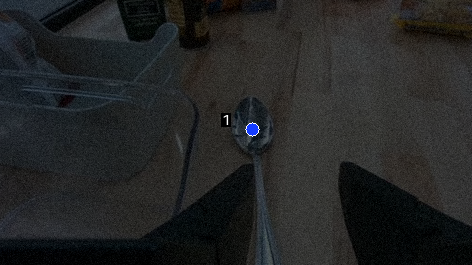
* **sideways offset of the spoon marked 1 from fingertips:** 27 millimeters left.
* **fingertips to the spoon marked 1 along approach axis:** 157 millimeters.
